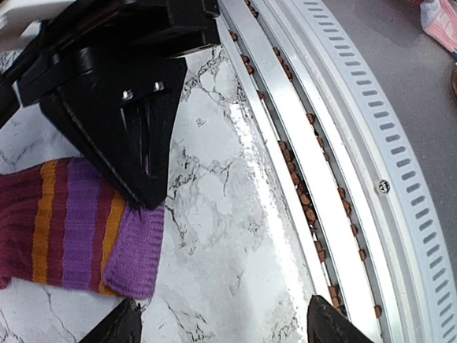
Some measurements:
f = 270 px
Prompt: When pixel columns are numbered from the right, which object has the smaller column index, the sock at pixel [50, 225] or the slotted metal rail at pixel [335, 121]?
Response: the slotted metal rail

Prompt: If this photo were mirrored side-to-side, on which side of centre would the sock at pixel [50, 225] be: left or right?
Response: right

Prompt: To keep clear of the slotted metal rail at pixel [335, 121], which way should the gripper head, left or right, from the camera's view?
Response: left

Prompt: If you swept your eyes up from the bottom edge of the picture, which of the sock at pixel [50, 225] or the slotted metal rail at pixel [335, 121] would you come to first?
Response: the sock

